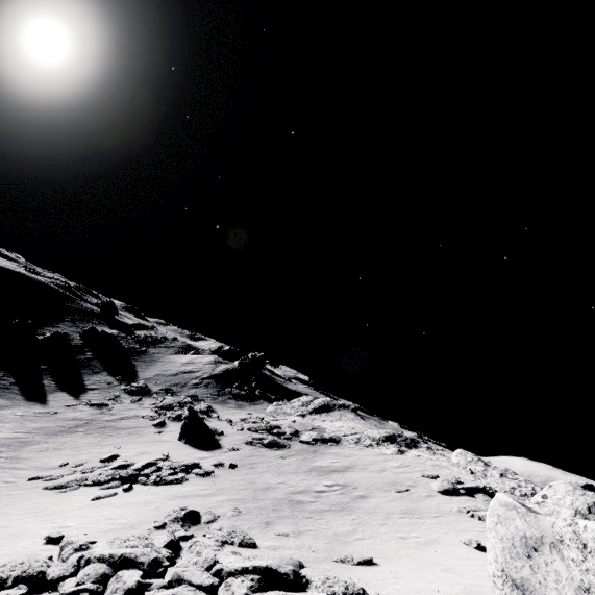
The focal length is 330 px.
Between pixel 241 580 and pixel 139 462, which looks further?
pixel 139 462

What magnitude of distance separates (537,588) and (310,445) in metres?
21.6

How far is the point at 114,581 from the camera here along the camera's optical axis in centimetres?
635

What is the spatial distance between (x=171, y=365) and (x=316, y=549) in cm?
3927

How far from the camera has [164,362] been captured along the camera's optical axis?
1811 inches

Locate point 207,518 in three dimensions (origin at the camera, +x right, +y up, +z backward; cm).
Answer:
(-305, -751, -1125)

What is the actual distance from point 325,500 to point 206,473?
6316mm

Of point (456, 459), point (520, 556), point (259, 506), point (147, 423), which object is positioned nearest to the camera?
point (520, 556)

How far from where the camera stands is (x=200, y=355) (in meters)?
49.5

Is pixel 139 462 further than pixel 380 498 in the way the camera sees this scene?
Yes

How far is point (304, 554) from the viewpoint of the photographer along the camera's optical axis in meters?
9.41

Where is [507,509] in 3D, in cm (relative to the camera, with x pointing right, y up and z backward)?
(306, -312, -502)

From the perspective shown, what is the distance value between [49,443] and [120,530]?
1580 cm

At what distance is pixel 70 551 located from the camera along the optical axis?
7.94 metres

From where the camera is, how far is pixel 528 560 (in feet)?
15.2

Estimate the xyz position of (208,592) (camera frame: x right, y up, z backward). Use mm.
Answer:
(-1701, -5648, -6374)

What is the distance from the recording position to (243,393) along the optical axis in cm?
3905

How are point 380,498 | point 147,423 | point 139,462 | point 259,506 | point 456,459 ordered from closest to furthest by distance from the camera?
point 259,506 < point 380,498 < point 139,462 < point 456,459 < point 147,423

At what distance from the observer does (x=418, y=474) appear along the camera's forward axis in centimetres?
1911

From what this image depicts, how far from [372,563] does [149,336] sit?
54.0m

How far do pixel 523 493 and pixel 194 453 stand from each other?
18854 mm

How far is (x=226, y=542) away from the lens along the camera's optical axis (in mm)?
9502

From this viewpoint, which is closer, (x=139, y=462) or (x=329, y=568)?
(x=329, y=568)
